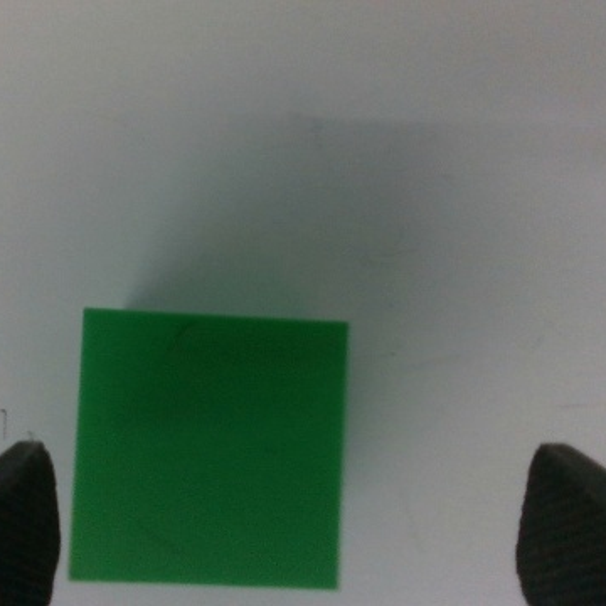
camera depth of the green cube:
14.3 centimeters
